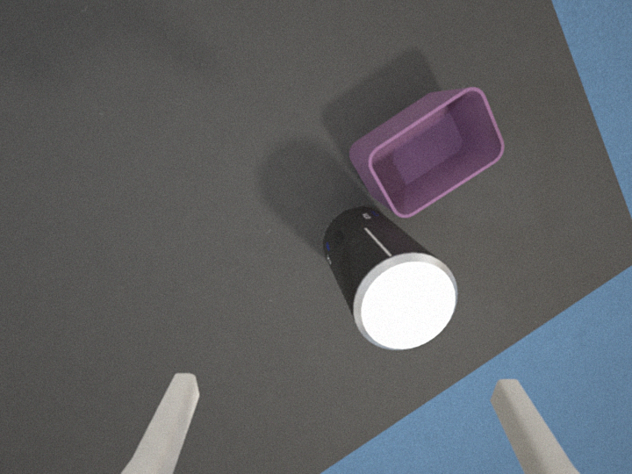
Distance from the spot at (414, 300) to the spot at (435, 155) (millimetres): 152
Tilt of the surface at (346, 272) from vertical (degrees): 0
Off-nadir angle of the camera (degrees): 20
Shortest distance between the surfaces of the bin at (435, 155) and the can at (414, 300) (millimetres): 8
